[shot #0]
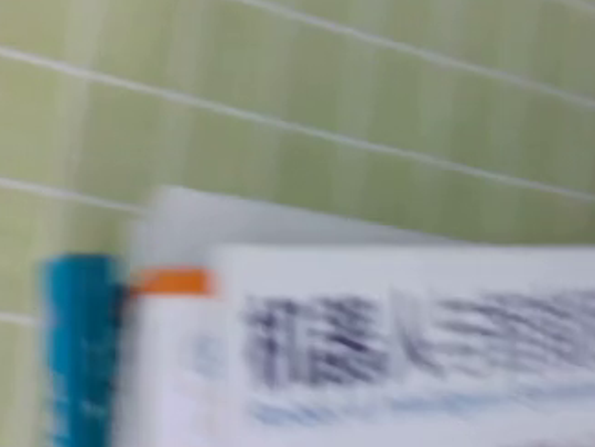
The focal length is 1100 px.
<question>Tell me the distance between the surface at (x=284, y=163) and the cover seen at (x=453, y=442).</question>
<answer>Roughly 137 millimeters in a straight line.</answer>
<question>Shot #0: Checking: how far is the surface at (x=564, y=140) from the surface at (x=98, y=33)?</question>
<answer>Estimated: 204 millimeters.</answer>
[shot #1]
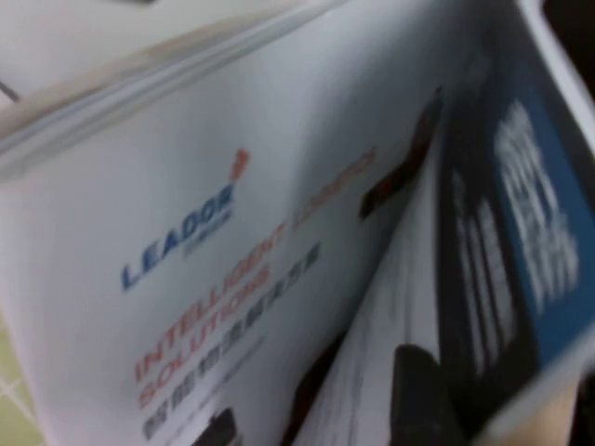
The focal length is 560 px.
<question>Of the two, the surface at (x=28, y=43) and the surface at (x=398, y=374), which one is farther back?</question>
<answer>The surface at (x=28, y=43) is the more distant one.</answer>
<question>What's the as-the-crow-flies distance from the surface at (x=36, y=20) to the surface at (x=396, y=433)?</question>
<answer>That's roughly 528 millimeters.</answer>
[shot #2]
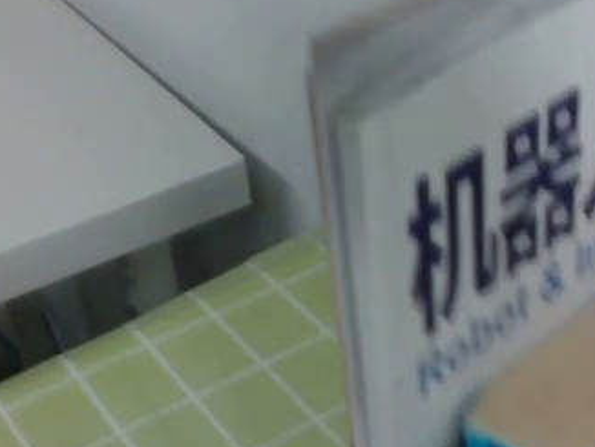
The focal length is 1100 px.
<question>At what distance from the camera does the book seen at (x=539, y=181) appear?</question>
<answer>Somewhere near 181 millimeters.</answer>
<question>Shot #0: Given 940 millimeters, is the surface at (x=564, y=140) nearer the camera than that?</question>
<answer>Yes.</answer>
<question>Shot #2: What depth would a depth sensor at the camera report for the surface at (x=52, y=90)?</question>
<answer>Approximately 695 millimeters.</answer>
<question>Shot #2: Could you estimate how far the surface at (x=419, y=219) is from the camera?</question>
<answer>Around 167 millimeters.</answer>
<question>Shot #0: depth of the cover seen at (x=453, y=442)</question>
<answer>It's 321 millimeters away.</answer>
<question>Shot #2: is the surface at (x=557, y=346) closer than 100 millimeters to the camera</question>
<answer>No.</answer>
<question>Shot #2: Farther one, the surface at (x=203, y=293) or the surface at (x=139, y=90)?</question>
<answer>Probably the surface at (x=139, y=90).</answer>
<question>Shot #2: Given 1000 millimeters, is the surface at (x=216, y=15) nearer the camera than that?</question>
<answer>Yes.</answer>
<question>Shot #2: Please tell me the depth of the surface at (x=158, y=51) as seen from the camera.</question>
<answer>Estimated at 724 millimeters.</answer>
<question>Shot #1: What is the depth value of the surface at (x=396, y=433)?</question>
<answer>About 81 millimeters.</answer>
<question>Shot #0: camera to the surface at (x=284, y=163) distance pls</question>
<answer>Depth: 415 millimeters.</answer>
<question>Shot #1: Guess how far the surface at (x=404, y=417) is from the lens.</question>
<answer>About 85 millimeters.</answer>
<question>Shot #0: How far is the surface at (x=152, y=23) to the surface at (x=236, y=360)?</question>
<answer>I'd say 156 millimeters.</answer>
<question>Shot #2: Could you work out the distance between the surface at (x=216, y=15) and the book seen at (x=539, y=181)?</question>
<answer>Best guess: 487 millimeters.</answer>
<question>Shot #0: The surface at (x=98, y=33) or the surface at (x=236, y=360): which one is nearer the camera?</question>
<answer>The surface at (x=236, y=360) sits closer.</answer>
